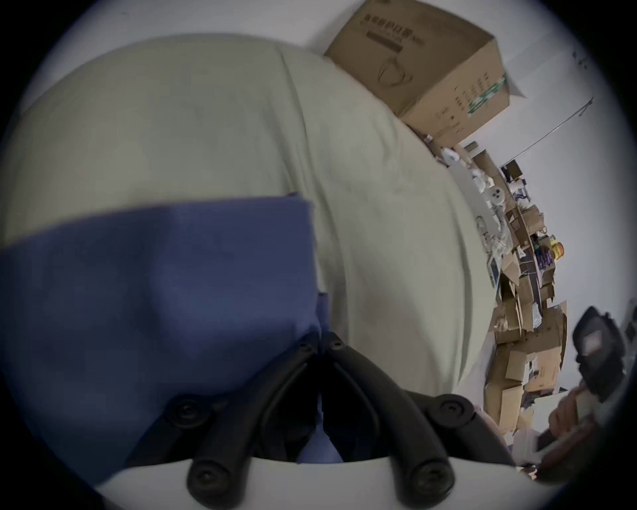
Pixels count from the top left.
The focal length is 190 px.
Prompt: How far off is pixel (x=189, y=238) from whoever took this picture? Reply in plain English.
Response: Looks like 10.3 cm.

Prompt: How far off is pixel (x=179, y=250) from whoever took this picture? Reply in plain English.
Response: Looks like 9.8 cm.

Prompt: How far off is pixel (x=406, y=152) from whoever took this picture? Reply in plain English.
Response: Looks like 32.8 cm.

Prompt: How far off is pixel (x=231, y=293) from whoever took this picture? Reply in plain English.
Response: Looks like 10.6 cm.

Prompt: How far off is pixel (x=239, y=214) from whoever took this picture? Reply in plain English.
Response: Looks like 12.0 cm.

